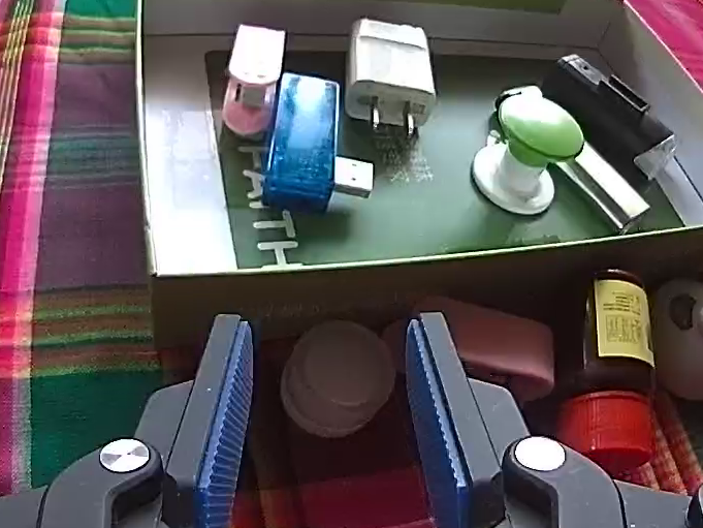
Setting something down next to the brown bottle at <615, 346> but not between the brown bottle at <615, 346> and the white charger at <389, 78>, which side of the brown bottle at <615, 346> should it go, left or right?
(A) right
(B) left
A
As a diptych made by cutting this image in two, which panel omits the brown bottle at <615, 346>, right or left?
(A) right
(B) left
B
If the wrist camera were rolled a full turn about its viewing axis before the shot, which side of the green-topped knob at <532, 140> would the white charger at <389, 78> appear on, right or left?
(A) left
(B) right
A
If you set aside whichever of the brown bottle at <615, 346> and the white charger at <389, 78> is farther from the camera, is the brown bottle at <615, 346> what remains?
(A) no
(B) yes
B
